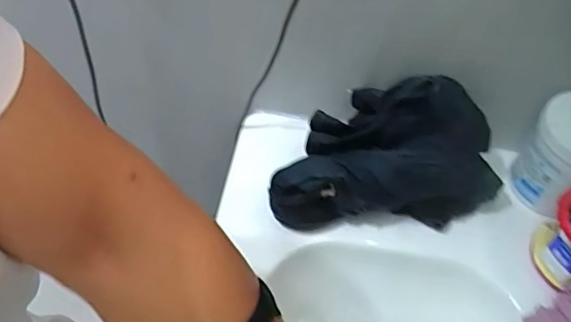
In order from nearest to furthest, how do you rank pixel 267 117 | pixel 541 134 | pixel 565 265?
pixel 565 265 → pixel 541 134 → pixel 267 117

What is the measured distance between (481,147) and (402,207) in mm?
125

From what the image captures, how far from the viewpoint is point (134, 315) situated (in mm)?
294

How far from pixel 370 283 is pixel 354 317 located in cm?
5.0

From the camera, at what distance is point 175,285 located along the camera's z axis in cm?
28.5

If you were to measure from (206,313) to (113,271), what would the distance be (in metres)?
0.060

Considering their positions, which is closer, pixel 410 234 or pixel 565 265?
pixel 565 265

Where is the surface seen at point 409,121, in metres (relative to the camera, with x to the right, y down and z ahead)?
(0.147, -0.047, 0.579)

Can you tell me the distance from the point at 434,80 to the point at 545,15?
0.144 metres

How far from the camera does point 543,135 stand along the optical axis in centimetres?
59.6

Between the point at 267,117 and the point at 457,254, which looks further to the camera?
the point at 267,117

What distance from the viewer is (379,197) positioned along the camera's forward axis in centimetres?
57.5

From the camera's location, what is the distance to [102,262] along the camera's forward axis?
278 mm

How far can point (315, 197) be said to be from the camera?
564 millimetres

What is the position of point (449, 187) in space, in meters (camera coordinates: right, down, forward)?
(0.196, 0.032, 0.582)

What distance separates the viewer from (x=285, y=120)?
2.335ft

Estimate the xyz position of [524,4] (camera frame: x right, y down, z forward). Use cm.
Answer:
(26.7, -17.5, 54.6)

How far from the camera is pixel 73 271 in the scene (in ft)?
0.921

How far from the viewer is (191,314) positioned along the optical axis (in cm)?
29.0

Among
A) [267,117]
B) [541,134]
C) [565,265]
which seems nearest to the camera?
[565,265]

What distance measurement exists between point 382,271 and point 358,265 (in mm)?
30

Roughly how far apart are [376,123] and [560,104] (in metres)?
0.221
